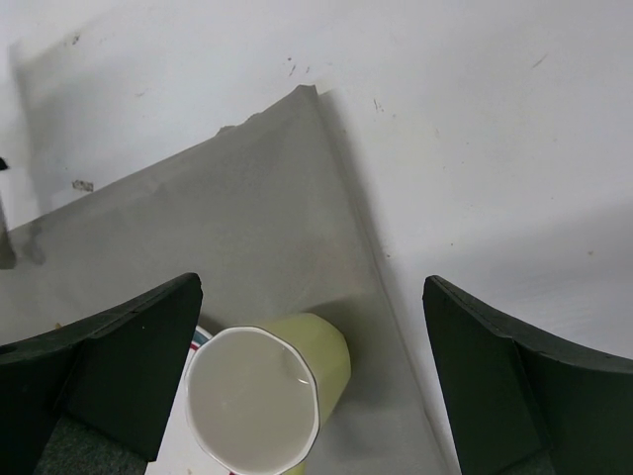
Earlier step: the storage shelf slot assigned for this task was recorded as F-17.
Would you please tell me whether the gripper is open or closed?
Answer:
Open
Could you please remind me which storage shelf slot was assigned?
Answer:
The assigned storage shelf slot was F-17.
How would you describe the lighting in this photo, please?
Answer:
Dim, with soft shadows
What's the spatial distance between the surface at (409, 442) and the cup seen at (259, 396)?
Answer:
11.7 centimeters
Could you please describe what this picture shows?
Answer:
A pale yellow-green cup with a whitish inside sits between two dark gripper fingers, over a grey sheet on a scuffed white surface.
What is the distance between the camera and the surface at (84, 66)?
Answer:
42.2 centimeters
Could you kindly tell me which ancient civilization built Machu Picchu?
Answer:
Machu Picchu was built by the Inca civilization.
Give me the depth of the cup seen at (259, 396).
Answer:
26.3 centimeters
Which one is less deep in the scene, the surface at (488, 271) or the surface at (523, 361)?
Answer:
the surface at (523, 361)
